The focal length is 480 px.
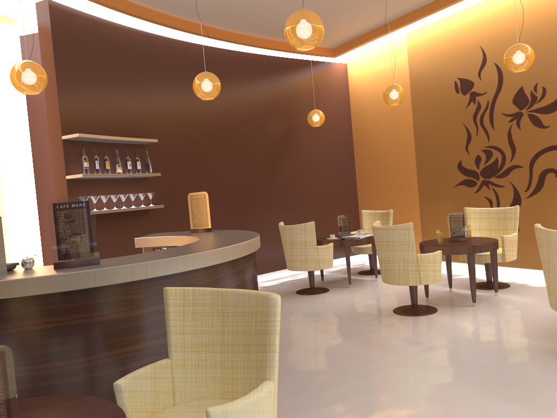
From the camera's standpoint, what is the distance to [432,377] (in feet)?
11.5

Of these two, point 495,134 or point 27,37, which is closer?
point 27,37

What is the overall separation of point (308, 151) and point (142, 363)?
6365mm

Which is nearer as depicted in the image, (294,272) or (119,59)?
(119,59)

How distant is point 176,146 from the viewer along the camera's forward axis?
6.96 m

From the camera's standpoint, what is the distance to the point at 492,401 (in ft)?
10.1

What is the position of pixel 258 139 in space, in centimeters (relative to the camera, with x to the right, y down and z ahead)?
(-34, -117, 810)

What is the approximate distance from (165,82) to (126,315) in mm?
4761

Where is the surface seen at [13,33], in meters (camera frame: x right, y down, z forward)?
(-3.19, -2.11, 5.81)

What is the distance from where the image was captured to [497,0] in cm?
662

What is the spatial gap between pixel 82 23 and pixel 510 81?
18.3ft

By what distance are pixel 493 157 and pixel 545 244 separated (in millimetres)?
3567

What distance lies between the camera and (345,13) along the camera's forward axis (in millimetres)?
7163

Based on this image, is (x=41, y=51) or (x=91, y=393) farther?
(x=41, y=51)

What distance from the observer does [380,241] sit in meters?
5.19

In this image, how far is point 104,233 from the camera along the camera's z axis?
5864 millimetres

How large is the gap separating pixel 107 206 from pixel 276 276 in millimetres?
3394

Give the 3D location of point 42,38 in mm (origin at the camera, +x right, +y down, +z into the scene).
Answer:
(-2656, -1910, 5421)

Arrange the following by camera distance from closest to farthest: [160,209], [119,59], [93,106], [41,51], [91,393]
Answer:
[91,393]
[41,51]
[93,106]
[119,59]
[160,209]

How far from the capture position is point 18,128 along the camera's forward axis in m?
5.78

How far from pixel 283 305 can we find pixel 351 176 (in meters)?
3.91

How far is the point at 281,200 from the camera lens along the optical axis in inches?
330

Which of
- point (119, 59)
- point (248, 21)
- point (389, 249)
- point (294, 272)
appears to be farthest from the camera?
point (294, 272)
